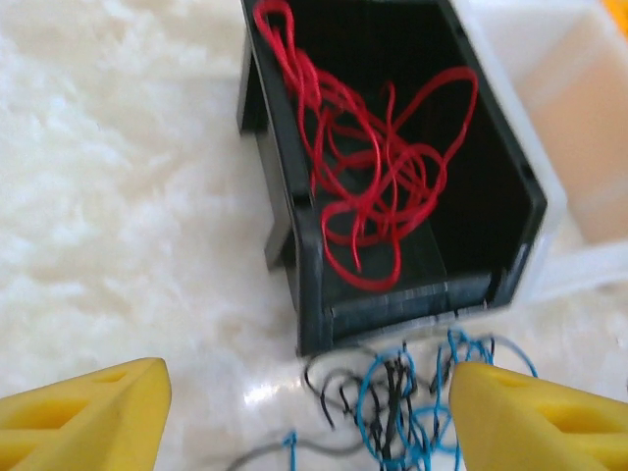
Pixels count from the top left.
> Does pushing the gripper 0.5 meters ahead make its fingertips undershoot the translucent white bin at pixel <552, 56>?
No
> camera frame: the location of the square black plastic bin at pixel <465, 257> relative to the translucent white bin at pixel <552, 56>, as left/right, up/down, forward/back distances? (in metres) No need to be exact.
0.09 meters to the left; 0.14 meters down; 0.05 meters back
